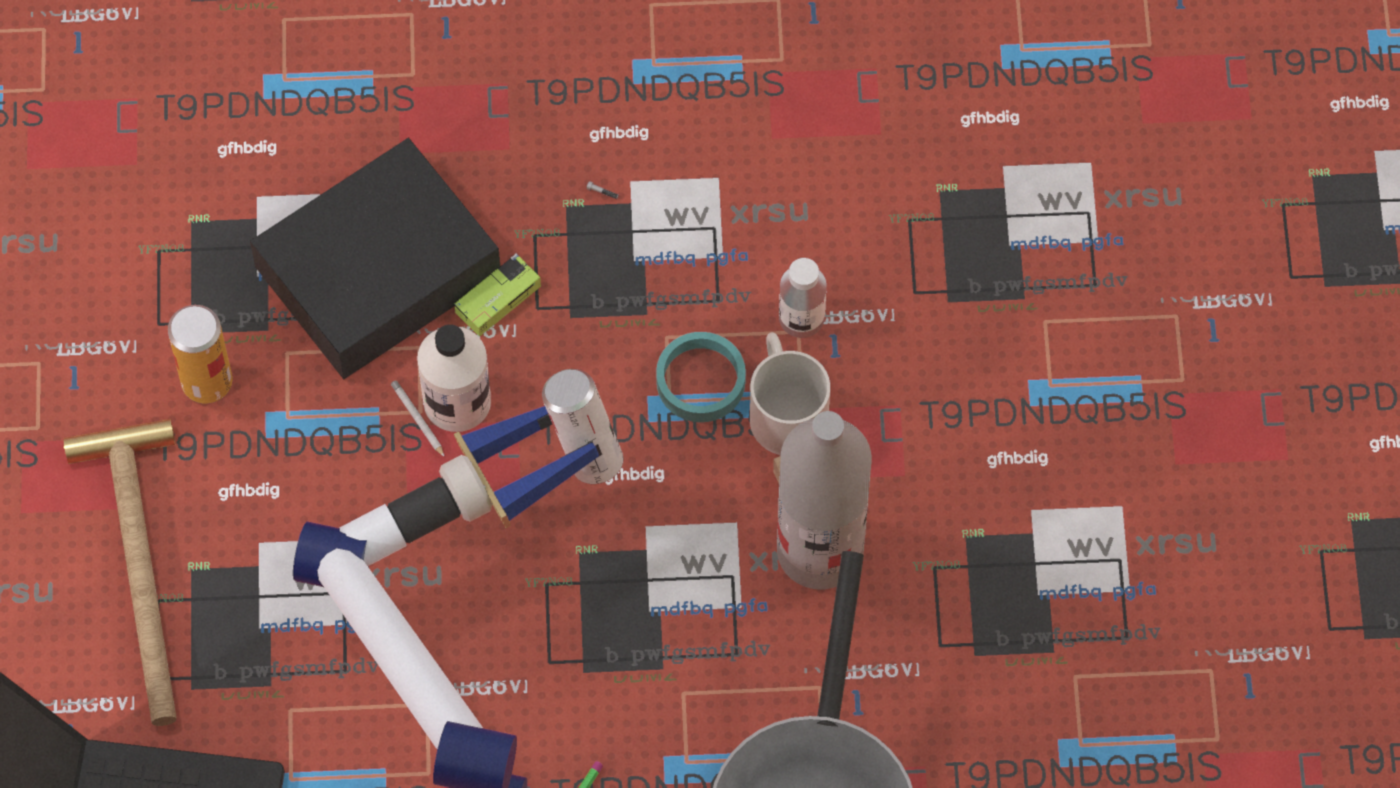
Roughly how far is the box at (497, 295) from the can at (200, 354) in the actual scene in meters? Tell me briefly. Around 0.33 meters, point to point.
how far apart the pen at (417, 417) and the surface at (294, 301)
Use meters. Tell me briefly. Around 0.17 meters.
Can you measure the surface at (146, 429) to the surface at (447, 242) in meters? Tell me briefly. Close to 0.36 meters.
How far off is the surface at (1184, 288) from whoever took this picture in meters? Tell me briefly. About 4.70 meters from the camera.
